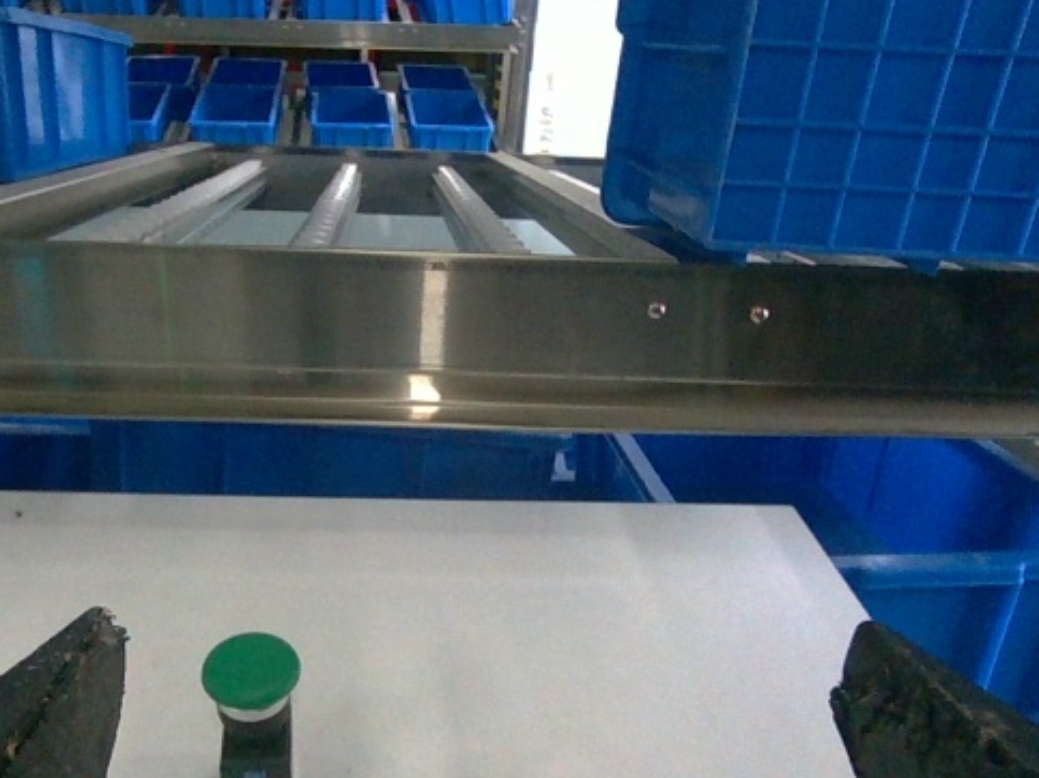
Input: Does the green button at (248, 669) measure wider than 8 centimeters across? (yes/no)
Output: No
